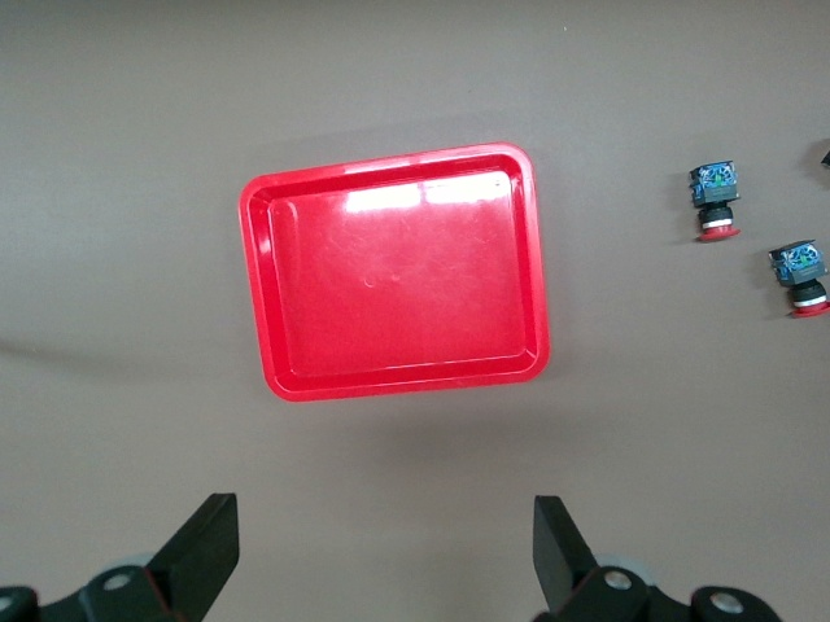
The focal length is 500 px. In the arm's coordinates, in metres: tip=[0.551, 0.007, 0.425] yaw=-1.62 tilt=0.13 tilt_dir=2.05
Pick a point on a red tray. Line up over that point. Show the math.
Red tray: pixel (396, 274)
Where the gripper would land: (451, 313)
Gap right in the picture ≈ -0.063 m
Gap up in the picture ≈ 0.047 m
Picture right, in the arm's axes = (cos(yaw), sin(yaw)) = (cos(-1.62), sin(-1.62)) = (-0.049, -0.999)
Picture up, in the arm's axes = (-sin(yaw), cos(yaw)) = (0.999, -0.049)
Move = gap right × picture right + gap up × picture up = -0.063 × (-0.049, -0.999) + 0.047 × (0.999, -0.049) = (0.050, 0.061) m
Goal = tip + move = (0.551, 0.007) + (0.050, 0.061) = (0.601, 0.068) m
Length of the move = √(0.050² + 0.061²) = 0.079 m
Lined up before the move (within 0.02 m)? 0.079 ≥ 0.02, so no
